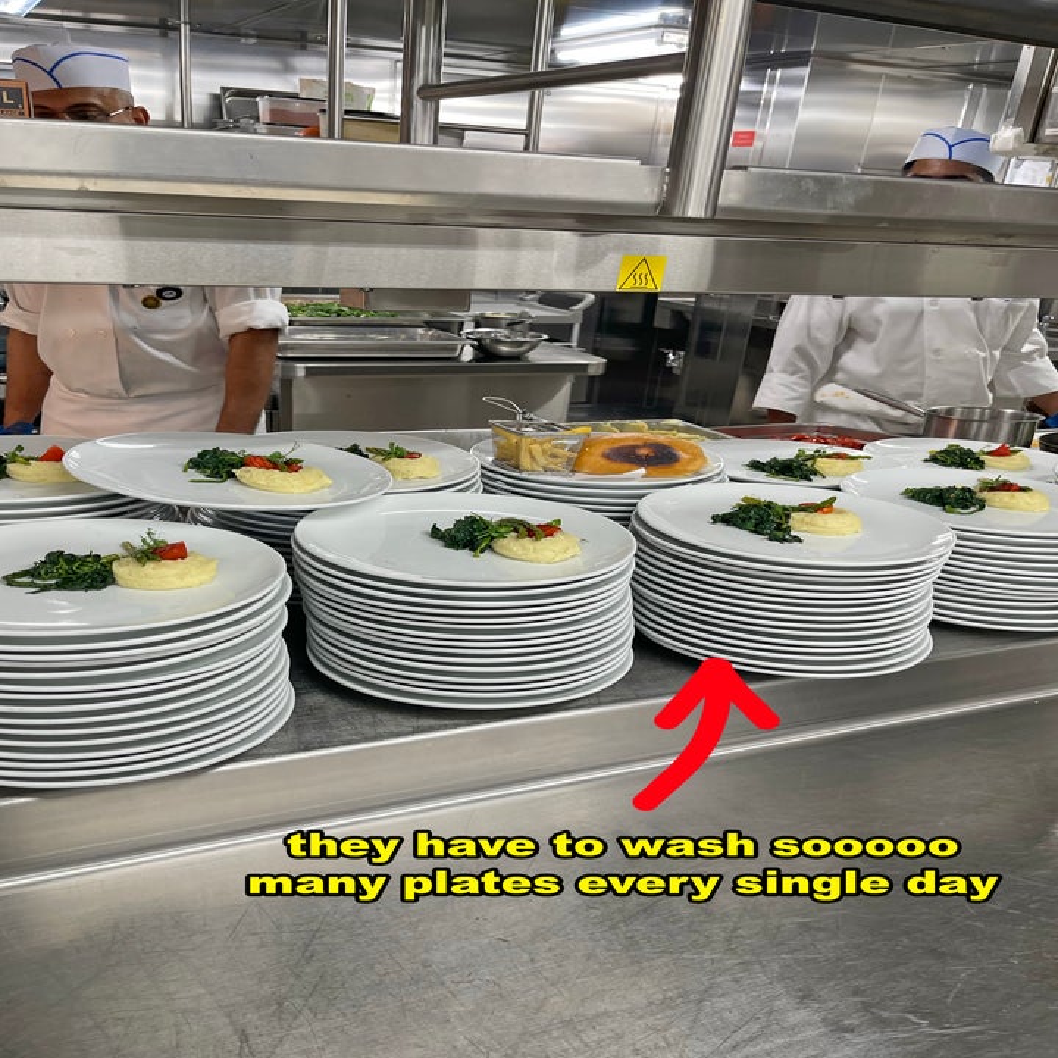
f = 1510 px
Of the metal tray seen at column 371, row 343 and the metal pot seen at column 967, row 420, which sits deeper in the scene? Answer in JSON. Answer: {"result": "metal tray"}
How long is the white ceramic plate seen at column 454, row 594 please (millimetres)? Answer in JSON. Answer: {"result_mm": 305}
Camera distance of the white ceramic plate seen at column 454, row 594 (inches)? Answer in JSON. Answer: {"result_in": 56.1}
